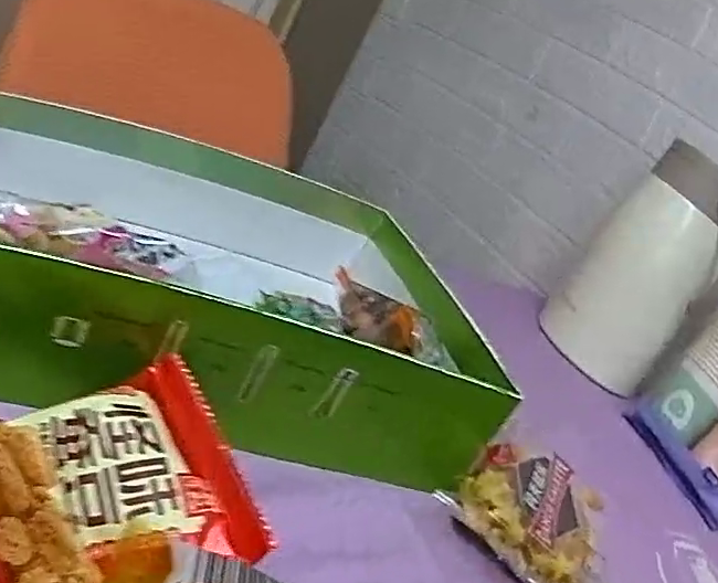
At what distance from the camera does the spot at pixel (196, 559) appear? Round it. Say it as you would aloud.
=> Sixteen centimetres.
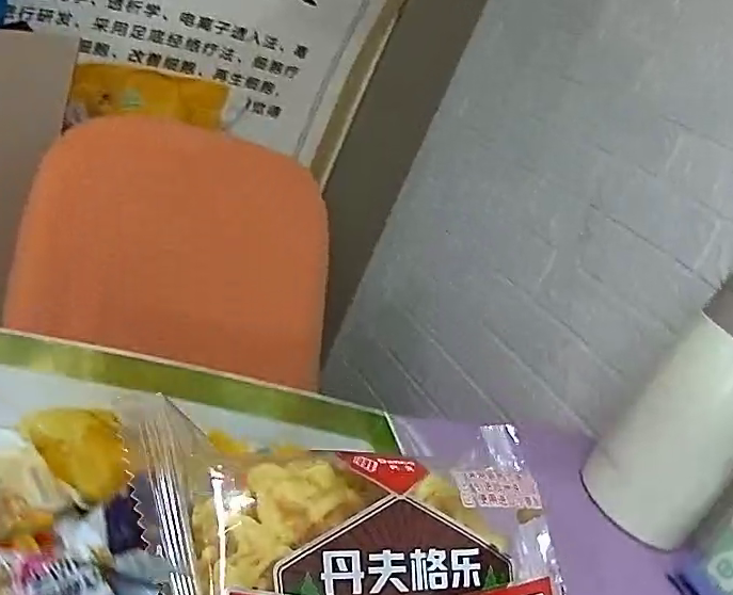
At what distance from the camera does the spot at pixel (393, 229) appear? Round it. Say it as you would aloud.
=> One hundred seventeen centimetres.
